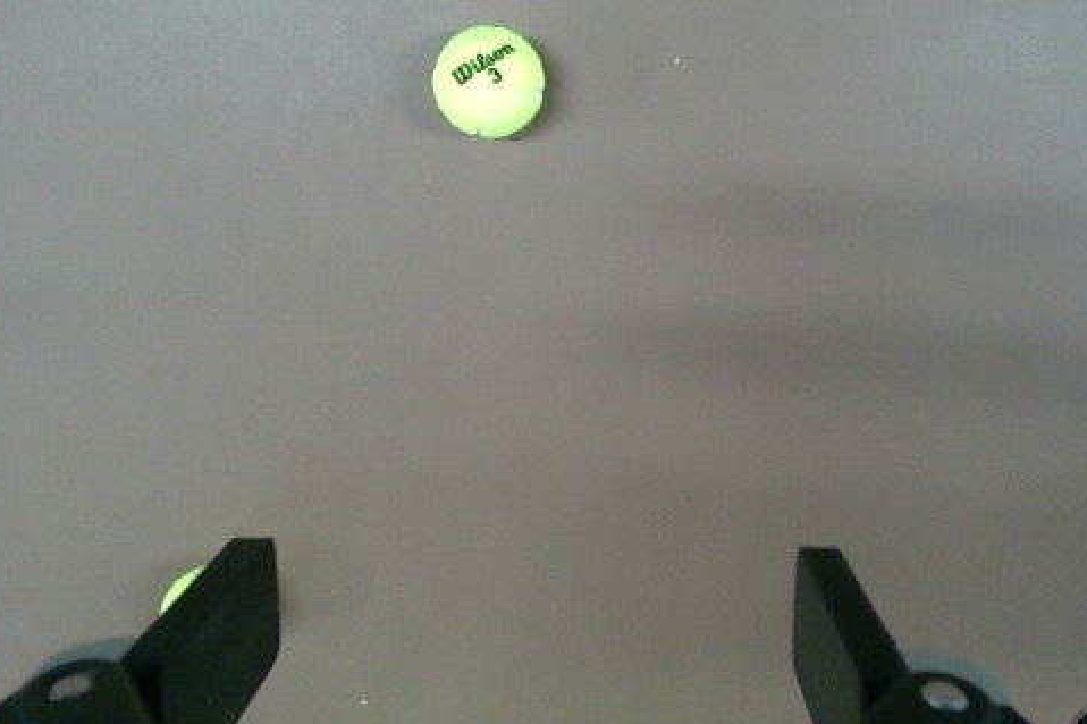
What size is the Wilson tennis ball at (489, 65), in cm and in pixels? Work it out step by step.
Actual span: about 6.7 cm
Edges: (489, 26), (489, 137)
Apparent span = 137 - 26 = 111 px
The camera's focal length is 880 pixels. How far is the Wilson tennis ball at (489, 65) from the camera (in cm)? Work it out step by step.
Distance from the camera = focal length * actual span / apparent span = 880 * 6.7 / 111 = 53.1 cm
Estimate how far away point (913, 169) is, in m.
0.602
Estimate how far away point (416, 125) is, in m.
0.589
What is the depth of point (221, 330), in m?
0.612
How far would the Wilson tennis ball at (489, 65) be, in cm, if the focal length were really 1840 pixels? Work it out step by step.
Distance from the camera = focal length * actual span / apparent span = 1840 * 6.7 / 111 = 111.1 cm
